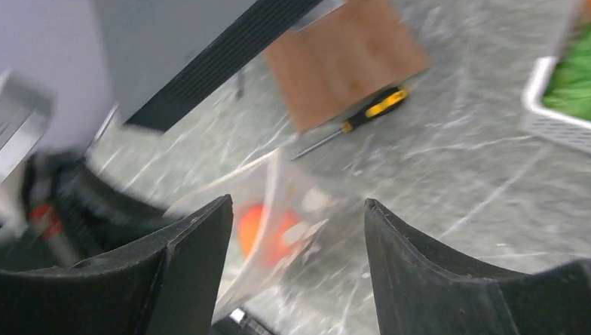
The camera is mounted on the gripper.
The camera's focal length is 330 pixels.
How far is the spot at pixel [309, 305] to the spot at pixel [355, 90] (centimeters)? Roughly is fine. 32 centimeters
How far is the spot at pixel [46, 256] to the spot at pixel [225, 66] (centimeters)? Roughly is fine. 18 centimeters
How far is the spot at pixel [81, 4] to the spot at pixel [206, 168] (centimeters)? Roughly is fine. 39 centimeters
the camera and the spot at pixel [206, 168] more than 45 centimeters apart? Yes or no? yes
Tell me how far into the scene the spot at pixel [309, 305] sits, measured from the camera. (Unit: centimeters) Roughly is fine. 46 centimeters
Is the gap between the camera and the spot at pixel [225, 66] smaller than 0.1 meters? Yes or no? no
